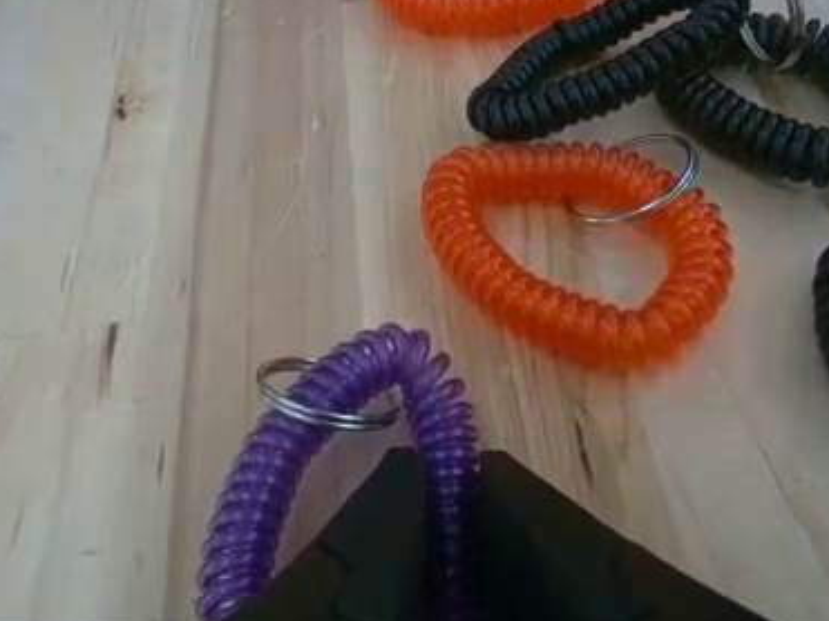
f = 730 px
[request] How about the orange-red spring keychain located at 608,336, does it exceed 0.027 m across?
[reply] yes
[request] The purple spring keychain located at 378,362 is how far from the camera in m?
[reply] 0.117
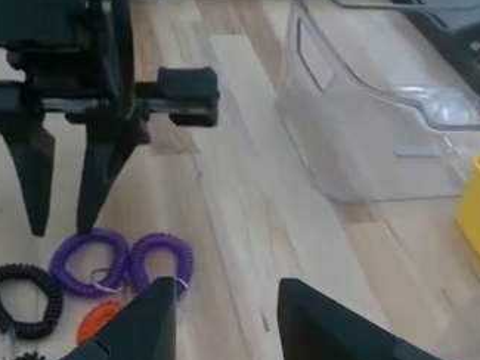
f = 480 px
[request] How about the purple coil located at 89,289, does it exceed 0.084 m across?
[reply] no
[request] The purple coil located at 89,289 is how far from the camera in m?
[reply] 0.293
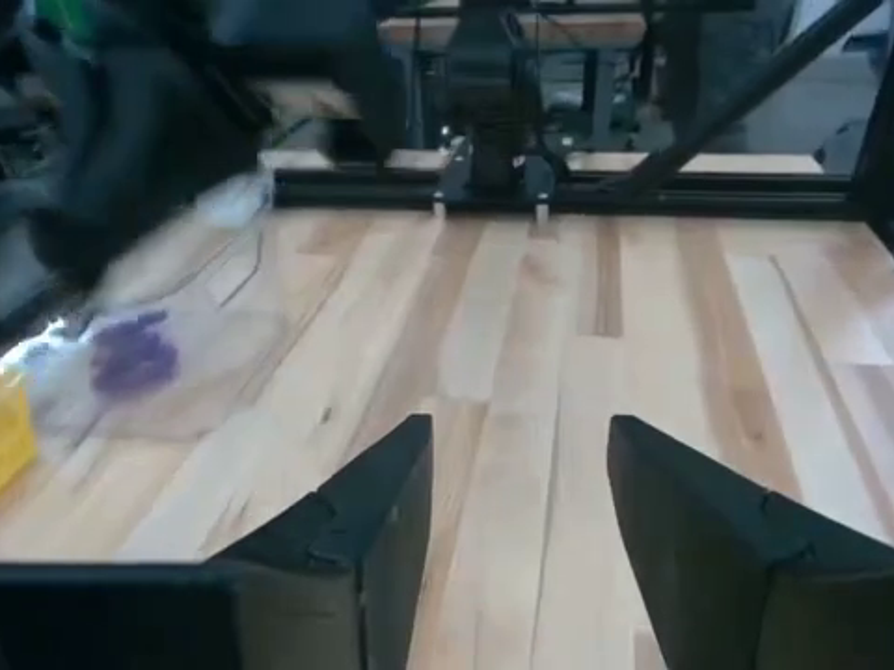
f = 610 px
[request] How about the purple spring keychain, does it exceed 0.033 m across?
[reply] yes
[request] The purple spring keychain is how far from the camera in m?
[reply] 0.445
